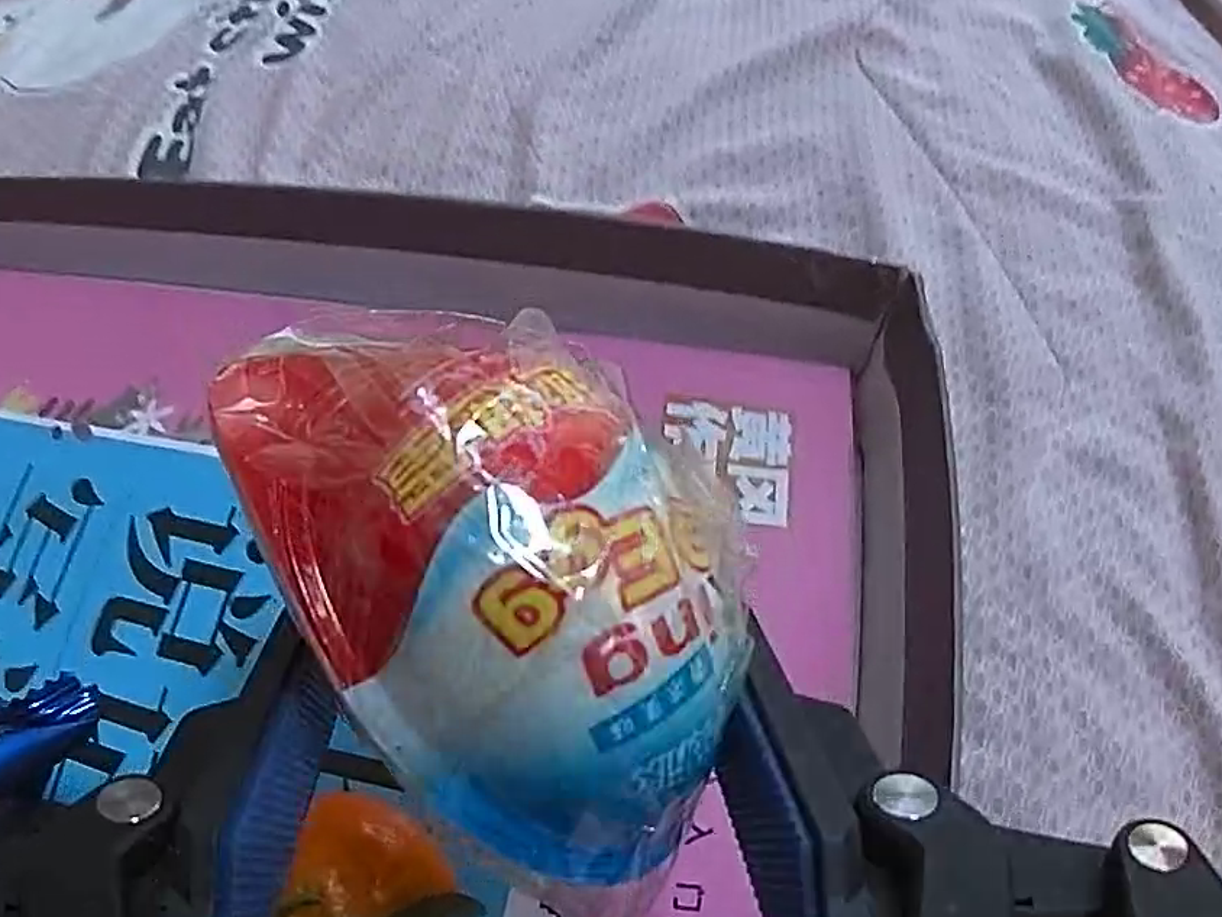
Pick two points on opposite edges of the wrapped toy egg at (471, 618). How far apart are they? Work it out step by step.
True size ≈ 4.7 cm
Edges: (341, 691), (709, 486)
Size in the image = √((709 - 341)² + (691 - 486)²) = 421 px
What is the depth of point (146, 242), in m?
0.229
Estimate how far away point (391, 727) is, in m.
0.086
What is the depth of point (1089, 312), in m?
0.215
